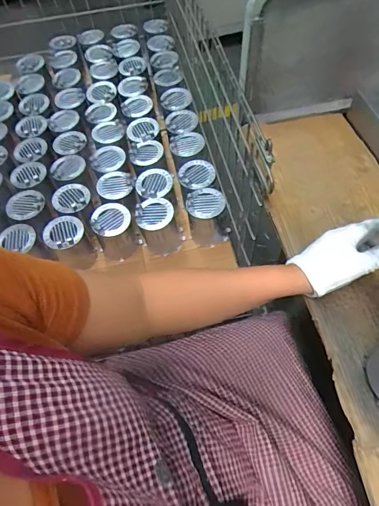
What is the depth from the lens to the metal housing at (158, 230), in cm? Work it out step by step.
Edge pixels: (150, 198), (165, 254)
Physical size across the view: about 13.9 cm
Apparent size = sqrt((165 - 150)^2 + (254 - 198)^2) = 58 px
Focal length: about 360 px
Distance from the camera = focal length * physical size / apparent size = 360 * 13.9 / 58 = 86.3 cm
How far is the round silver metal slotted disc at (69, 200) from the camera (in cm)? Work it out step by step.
Edge pixels: (51, 198), (90, 198)
Physical size across the view: about 9.0 cm
Apparent size = 90 - 51 = 39 px
Distance from the camera = focal length * physical size / apparent size = 360 * 9.0 / 39 = 83.1 cm
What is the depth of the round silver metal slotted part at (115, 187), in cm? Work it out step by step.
Edge pixels: (96, 186), (134, 186)
Physical size across the view: about 9.0 cm
Apparent size = 134 - 96 = 38 px
Distance from the camera = focal length * physical size / apparent size = 360 * 9.0 / 38 = 85.3 cm
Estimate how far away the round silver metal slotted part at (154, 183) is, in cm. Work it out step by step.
Edge pixels: (135, 184), (173, 183)
Physical size across the view: about 8.9 cm
Apparent size = sqrt((173 - 135)^2 + (184 - 183)^2) = 38 px
Distance from the camera = focal length * physical size / apparent size = 360 * 8.9 / 38 = 84.3 cm
